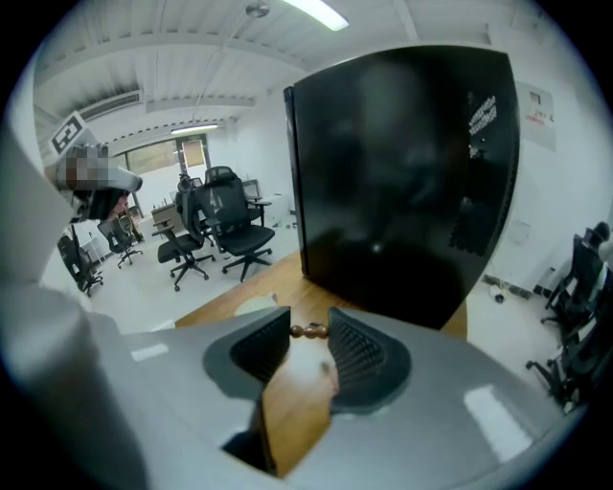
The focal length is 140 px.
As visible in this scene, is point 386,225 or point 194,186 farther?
point 194,186

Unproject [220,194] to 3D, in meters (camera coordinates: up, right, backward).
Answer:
(0.473, -0.926, -1.369)

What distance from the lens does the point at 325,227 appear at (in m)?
0.295

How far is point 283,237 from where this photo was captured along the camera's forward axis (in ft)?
7.447

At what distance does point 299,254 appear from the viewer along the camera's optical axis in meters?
0.550

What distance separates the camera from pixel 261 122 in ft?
9.061

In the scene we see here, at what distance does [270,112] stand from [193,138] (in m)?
3.071

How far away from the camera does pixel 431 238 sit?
0.545 feet

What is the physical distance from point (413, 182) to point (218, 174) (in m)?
1.622

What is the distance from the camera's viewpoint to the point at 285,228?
8.498ft

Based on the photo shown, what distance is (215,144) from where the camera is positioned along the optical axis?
147.59 inches

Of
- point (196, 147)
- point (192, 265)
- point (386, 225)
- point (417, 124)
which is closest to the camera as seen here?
point (417, 124)

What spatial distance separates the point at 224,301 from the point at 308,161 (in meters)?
0.418

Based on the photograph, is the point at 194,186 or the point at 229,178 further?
the point at 194,186

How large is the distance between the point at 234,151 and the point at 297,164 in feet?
17.418

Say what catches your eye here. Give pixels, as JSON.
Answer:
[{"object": "thin brown beaded-handle spoon", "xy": [308, 331]}]

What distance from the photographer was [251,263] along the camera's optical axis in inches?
65.67

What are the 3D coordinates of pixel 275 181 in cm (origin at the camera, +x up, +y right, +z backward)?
(134.9, -74.8, -319.1)
